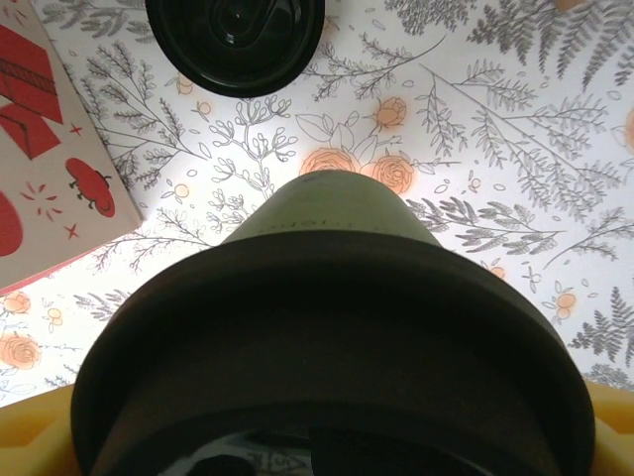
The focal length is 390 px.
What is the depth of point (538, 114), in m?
0.248
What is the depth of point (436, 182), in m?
0.257
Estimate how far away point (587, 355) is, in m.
0.291
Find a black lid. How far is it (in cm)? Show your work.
Position in the image: (241, 49)
Edges: (161, 48), (315, 48)
Size in the image = 315 - 161 = 154 px
Real size: about 8.0 cm
Distance from the camera = focal length * real size / size in the image = 390 * 8.0 / 154 = 20.3 cm
